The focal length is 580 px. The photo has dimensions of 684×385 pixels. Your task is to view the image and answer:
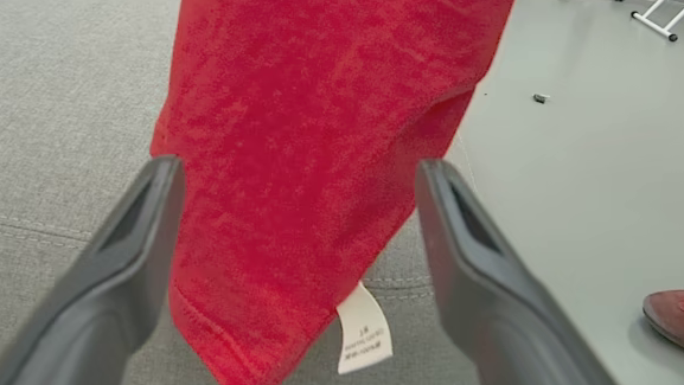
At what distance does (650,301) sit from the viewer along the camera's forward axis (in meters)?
0.803

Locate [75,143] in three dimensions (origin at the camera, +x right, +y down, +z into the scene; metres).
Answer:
(-0.148, -0.027, 0.310)

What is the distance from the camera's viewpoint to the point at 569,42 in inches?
78.62

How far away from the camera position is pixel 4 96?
0.329m

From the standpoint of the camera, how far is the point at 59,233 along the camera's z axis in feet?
0.908

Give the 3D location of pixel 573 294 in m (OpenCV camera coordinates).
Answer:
(0.314, 0.138, 0.839)

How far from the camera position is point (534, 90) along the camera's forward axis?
1.525m

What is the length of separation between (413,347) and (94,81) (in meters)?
0.253

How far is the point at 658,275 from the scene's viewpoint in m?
0.910

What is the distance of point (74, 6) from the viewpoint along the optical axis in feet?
1.522

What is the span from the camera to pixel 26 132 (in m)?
0.310

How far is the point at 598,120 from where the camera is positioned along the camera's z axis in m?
1.413

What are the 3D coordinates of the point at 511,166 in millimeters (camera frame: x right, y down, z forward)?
(320, -51, 1140)
